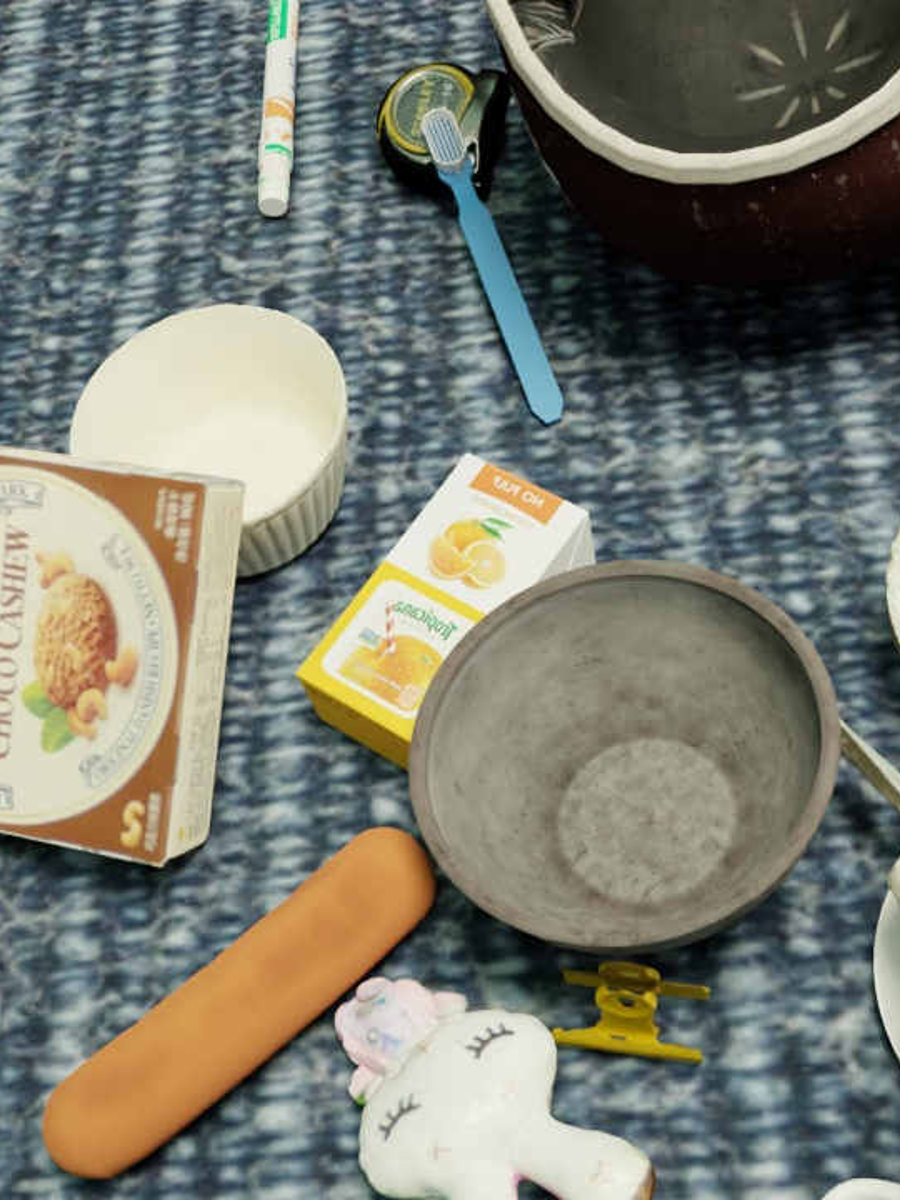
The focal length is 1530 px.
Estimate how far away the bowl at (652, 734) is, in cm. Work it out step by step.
Opposite edges: (410, 756), (839, 756)
Actual size ≈ 15.1 cm
Apparent size = 839 - 410 = 429 px
Distance = focal length · actual size / apparent size = 1530 · 15.1 / 429 = 53.9 cm
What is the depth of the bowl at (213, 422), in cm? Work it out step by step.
Opposite edges: (113, 352), (335, 513)
Actual size ≈ 11.5 cm
Apparent size = √((335 - 113)² + (513 - 352)²) = 274 px
Distance = focal length · actual size / apparent size = 1530 · 11.5 / 274 = 64.2 cm
